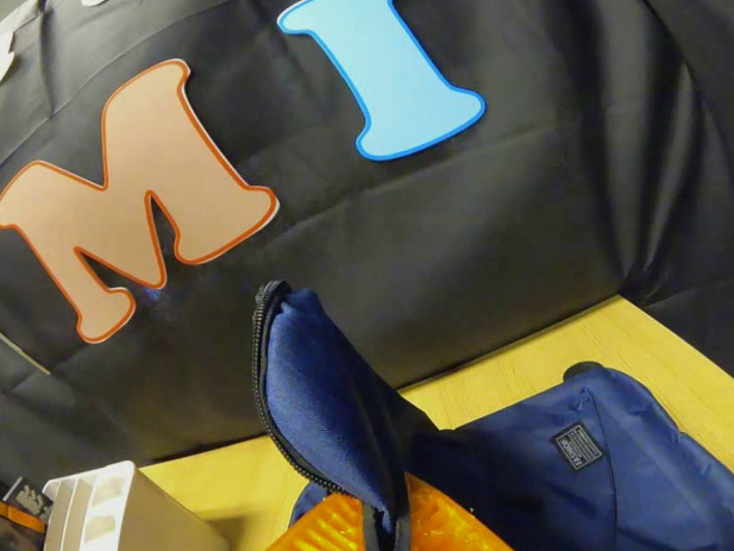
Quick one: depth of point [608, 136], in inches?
15.4 in
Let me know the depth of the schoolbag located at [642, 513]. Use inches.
6.4 in
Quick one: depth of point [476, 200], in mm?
427 mm
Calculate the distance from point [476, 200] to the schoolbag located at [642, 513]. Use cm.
39.4 cm
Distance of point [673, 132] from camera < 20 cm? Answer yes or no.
no
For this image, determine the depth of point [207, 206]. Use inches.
16.2 in
